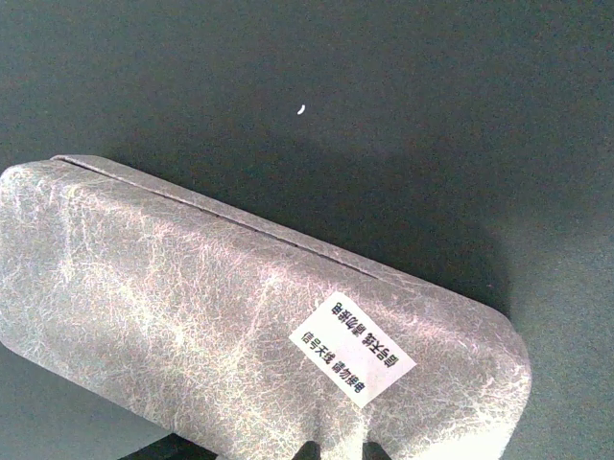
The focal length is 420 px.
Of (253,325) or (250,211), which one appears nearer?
(253,325)

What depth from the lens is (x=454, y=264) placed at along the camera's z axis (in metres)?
0.122

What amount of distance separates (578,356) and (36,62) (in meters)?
0.207

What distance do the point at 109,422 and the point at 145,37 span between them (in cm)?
15.8

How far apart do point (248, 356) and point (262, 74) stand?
8.4 centimetres

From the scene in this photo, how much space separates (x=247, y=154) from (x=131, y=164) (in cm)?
4.6

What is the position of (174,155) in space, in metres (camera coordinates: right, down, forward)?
(-0.045, -0.026, 0.146)

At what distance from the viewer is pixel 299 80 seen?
0.413ft

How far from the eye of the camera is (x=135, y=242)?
4.56 inches

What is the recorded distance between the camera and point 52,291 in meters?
0.131

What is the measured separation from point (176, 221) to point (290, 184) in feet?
0.125

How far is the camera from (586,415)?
0.118 meters

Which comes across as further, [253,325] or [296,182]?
[296,182]

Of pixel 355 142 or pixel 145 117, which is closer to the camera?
pixel 355 142

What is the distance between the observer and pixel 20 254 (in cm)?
13.1

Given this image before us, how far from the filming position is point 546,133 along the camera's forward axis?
0.106 meters

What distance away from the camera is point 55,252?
0.415 feet

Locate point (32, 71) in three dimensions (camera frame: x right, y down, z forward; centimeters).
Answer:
(-10.1, -5.8, 15.9)

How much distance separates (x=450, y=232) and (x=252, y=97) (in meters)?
0.074

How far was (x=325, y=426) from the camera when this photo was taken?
0.359 ft

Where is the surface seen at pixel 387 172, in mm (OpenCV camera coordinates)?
(24, -17, 123)
